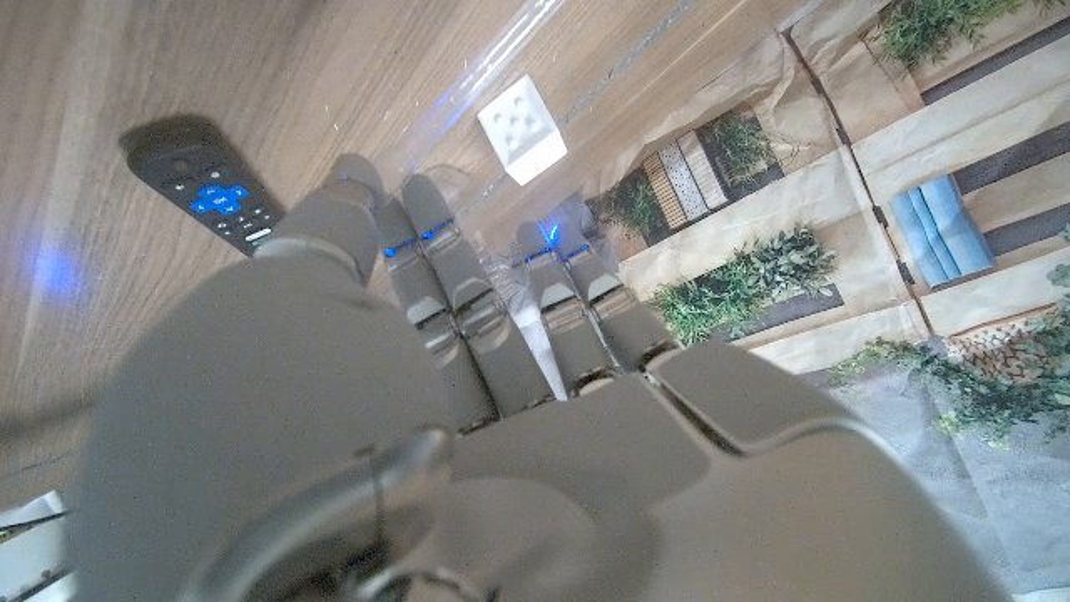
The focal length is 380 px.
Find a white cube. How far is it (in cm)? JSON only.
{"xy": [522, 129], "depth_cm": 31.0}
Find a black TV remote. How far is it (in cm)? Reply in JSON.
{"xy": [206, 189], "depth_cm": 20.8}
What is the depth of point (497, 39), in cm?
25.7
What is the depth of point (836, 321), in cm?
53.7
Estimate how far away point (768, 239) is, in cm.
56.1
